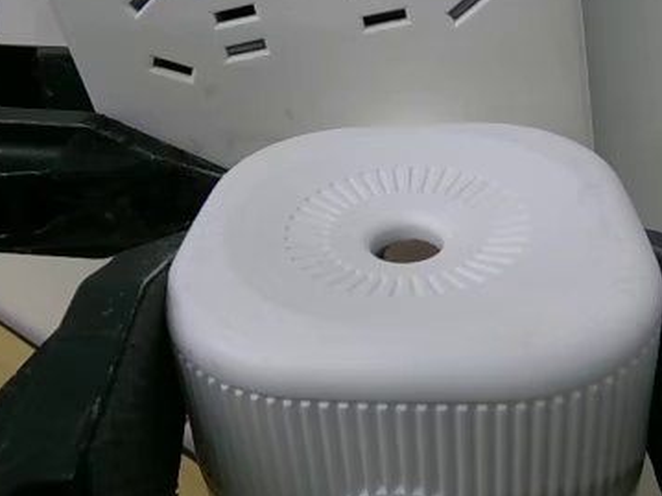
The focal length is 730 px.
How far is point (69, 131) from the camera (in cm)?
11.1
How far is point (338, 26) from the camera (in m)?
0.110
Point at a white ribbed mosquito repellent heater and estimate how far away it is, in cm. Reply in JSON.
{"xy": [417, 312], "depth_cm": 7.2}
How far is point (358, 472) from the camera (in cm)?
6.8
